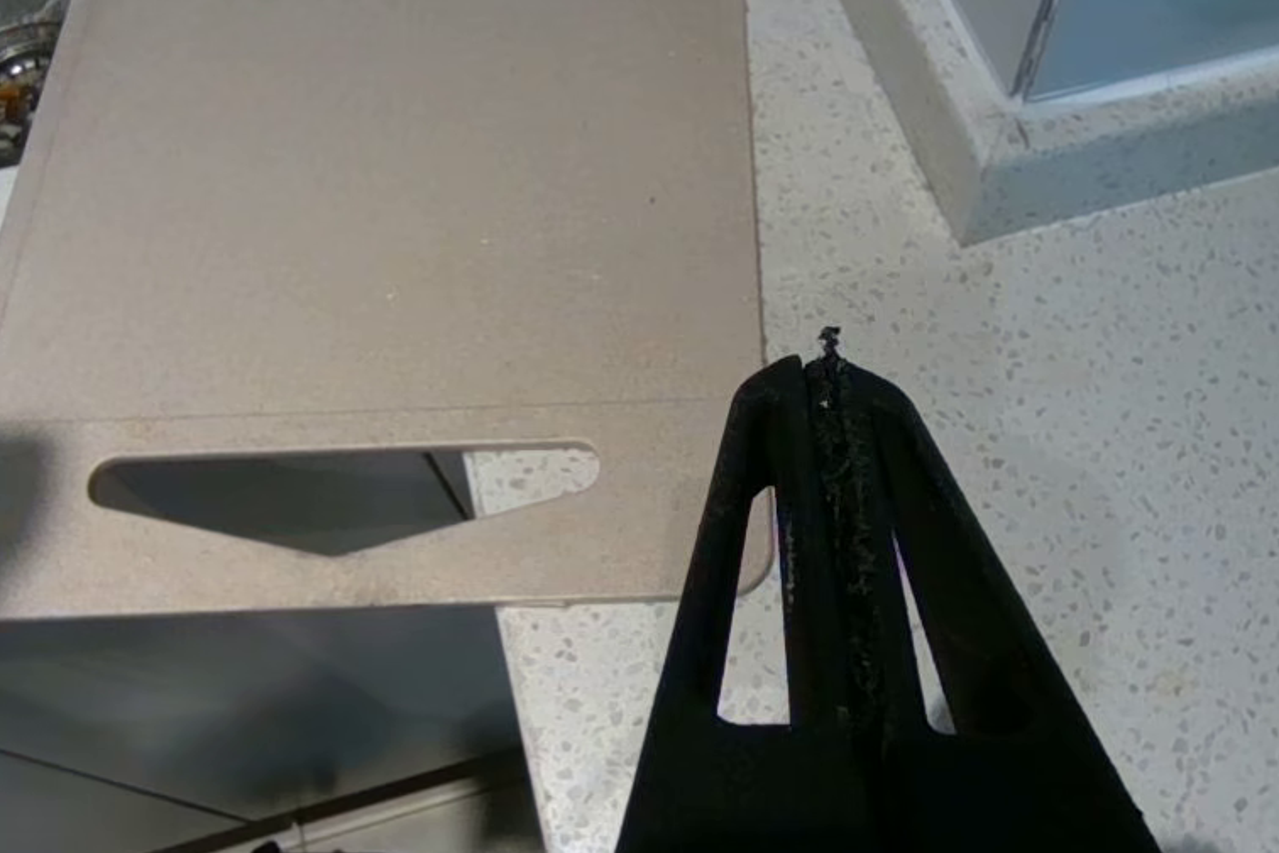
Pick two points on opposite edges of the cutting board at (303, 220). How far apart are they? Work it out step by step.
Real span ≈ 26.2 cm
Edges: (5, 220), (753, 220)
Span in pixels = 753 − 5 = 748 px
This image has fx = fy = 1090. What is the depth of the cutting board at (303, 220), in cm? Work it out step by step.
Distance from the camera = focal length × real span / span in pixels = 1090 × 26.2 / 748 = 38.2 cm
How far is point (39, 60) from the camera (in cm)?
67.9
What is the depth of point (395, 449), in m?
0.341
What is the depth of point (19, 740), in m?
0.665
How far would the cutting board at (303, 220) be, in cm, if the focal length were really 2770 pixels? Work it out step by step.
Distance from the camera = focal length × real span / span in pixels = 2770 × 26.2 / 748 = 97.0 cm
